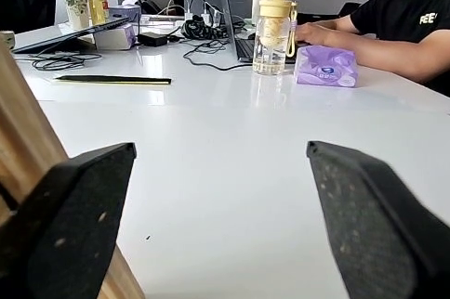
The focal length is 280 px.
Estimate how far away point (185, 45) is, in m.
0.909
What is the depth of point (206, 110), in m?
0.434
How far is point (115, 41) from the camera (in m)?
0.795
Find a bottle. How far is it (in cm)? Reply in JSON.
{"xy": [274, 24], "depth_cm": 59.9}
